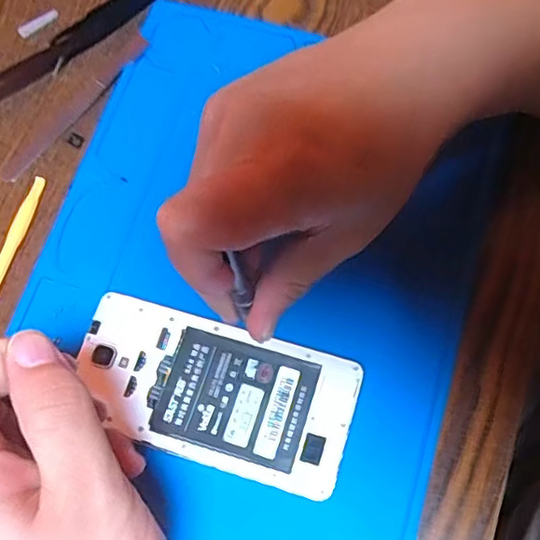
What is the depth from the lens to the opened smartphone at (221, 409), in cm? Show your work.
Opposite edges: (77, 356), (348, 434)
Real size across the line of sight ≈ 14.1 cm
Size in the image = √((348 − 77)² + (434 − 356)²) = 282 px
Focal length ≈ 570 px
Depth = focal length × real size ÷ size in the image = 570 × 14.1 ÷ 282 = 28.5 cm
